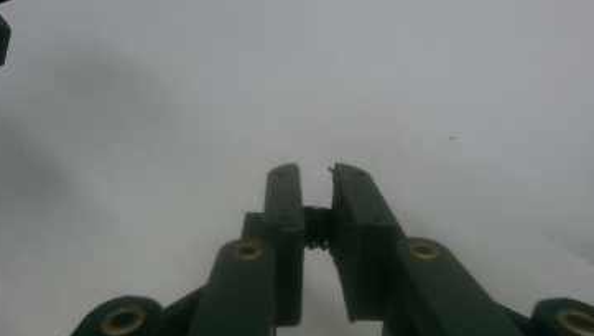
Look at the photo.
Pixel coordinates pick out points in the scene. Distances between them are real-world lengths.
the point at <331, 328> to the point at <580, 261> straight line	98 millimetres
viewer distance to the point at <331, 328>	127 millimetres
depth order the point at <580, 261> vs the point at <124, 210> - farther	the point at <124, 210>
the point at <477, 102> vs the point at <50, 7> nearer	the point at <477, 102>
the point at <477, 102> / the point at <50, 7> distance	321 millimetres
